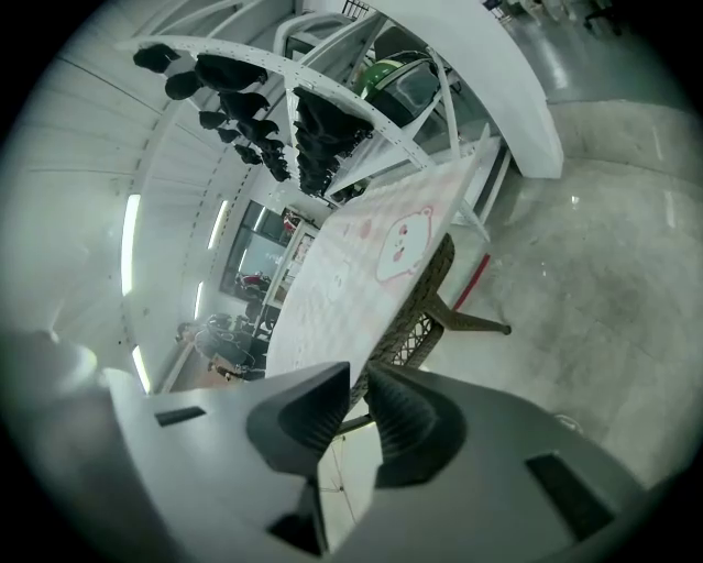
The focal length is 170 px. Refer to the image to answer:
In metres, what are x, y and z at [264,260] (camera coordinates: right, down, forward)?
(-2.744, -0.678, 4.910)

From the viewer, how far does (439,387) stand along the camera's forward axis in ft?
0.219

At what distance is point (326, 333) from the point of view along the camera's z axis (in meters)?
0.250

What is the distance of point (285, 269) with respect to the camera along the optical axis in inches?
53.24

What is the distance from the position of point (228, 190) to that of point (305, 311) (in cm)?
463.1

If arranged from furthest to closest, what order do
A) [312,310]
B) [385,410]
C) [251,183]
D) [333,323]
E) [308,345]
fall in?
[251,183] > [312,310] > [308,345] > [333,323] > [385,410]

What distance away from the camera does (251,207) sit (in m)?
4.282

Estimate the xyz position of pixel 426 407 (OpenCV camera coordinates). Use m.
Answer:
(0.034, 0.059, 0.062)

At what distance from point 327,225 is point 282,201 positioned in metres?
4.388

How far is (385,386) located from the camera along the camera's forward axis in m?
0.089

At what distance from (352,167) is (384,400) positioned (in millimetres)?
1214

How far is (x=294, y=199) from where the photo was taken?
4187 millimetres

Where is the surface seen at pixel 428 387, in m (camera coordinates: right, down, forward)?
(0.038, 0.053, 0.069)

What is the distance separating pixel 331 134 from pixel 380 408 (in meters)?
0.590

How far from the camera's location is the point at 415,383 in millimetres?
75

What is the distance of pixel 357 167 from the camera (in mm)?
867

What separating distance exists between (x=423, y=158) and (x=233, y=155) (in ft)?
13.675

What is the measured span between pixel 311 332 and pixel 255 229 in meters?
5.352

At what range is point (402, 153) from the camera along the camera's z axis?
447mm

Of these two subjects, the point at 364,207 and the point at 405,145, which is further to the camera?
the point at 405,145

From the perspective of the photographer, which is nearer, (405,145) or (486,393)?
(486,393)

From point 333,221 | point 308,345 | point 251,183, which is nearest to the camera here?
point 308,345

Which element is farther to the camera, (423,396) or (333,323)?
(333,323)
